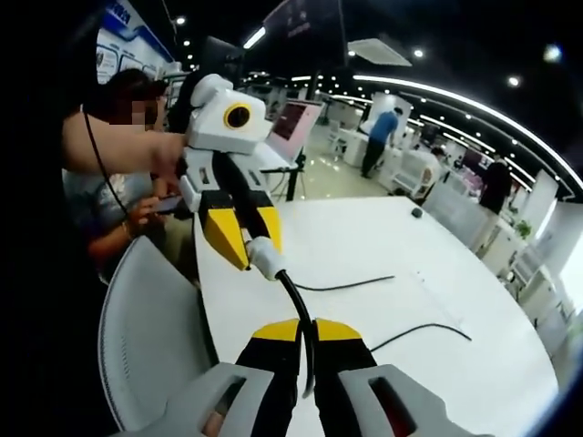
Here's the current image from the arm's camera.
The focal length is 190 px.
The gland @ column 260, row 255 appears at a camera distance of 12 centimetres.
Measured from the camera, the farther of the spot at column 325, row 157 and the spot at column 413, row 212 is the spot at column 325, row 157.
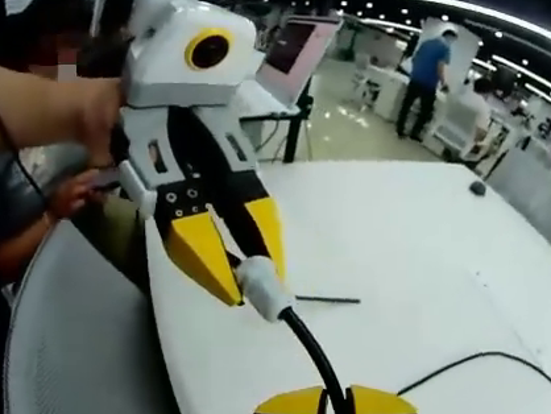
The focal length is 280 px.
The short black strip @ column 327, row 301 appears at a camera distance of 39 centimetres.
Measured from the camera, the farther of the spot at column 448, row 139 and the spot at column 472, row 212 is the spot at column 448, row 139.
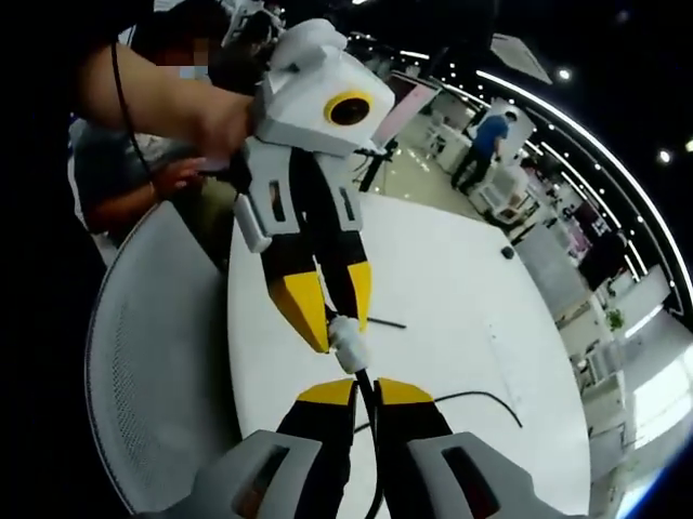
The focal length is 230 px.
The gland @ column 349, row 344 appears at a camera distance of 12 centimetres.
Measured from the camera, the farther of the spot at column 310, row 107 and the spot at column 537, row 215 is the spot at column 537, row 215.
